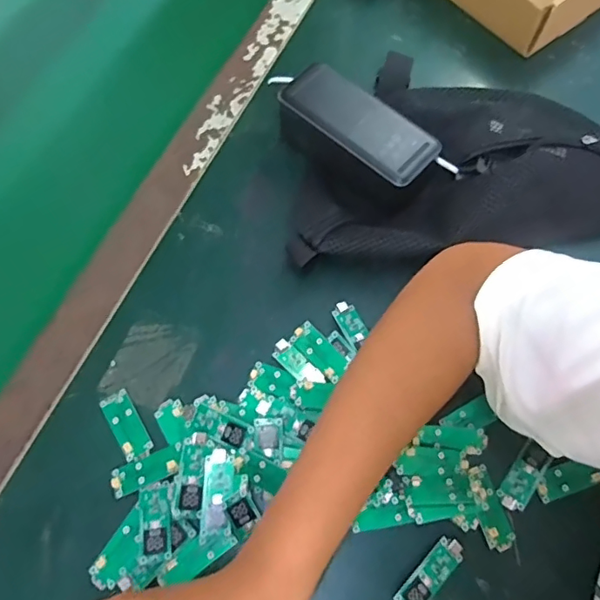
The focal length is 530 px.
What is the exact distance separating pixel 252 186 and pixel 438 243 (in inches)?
6.43

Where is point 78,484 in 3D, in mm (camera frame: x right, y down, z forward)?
(-145, 121, 365)

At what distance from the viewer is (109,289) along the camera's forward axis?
417mm

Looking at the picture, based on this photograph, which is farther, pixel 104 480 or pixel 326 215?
pixel 326 215

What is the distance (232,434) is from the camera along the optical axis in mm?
363

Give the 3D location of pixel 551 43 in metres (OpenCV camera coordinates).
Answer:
(0.245, -0.250, 0.498)

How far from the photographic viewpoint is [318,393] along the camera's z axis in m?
0.375

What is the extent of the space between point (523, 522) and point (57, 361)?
1.111 feet

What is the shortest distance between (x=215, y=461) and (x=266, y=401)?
0.051 m

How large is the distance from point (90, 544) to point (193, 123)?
0.341 metres

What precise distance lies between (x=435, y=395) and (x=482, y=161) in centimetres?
19.3

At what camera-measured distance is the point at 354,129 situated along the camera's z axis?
404 millimetres

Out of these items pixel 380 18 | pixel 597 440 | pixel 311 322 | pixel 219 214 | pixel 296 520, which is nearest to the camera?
pixel 597 440

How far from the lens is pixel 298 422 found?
0.367 m

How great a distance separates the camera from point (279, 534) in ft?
0.922

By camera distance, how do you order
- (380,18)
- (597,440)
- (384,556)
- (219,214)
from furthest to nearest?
(380,18) → (219,214) → (384,556) → (597,440)

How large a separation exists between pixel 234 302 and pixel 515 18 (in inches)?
14.41

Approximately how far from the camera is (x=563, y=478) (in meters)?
0.349

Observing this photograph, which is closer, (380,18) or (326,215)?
(326,215)

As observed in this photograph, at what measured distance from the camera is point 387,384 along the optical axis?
31.4cm

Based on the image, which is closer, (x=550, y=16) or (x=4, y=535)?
(x=4, y=535)

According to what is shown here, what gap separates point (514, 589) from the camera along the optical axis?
0.329 meters

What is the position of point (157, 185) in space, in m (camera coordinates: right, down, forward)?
(-0.120, -0.097, 0.456)
